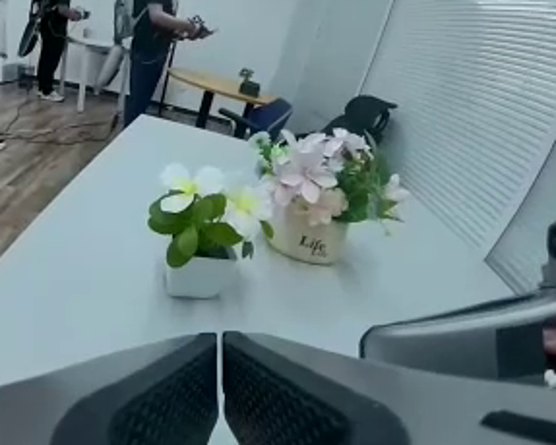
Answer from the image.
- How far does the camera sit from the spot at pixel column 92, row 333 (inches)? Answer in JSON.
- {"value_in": 8.8}
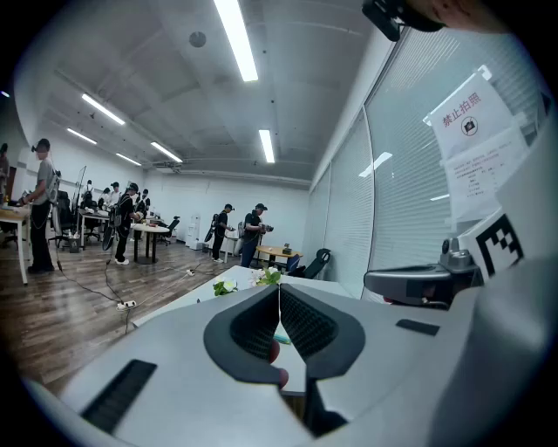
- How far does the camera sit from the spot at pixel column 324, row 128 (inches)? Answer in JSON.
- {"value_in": 104.4}
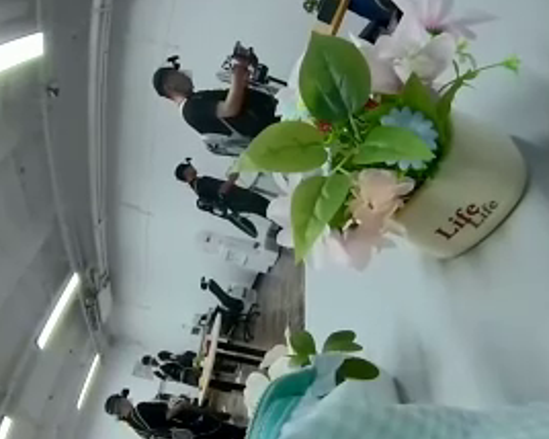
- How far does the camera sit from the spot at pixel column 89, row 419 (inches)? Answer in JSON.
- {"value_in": 154.2}
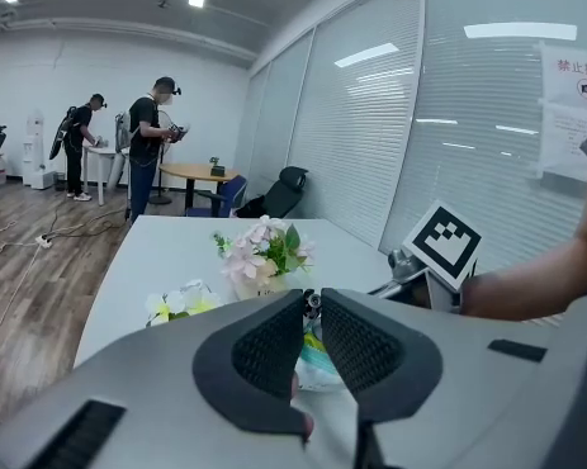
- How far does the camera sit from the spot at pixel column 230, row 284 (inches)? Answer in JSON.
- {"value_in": 19.7}
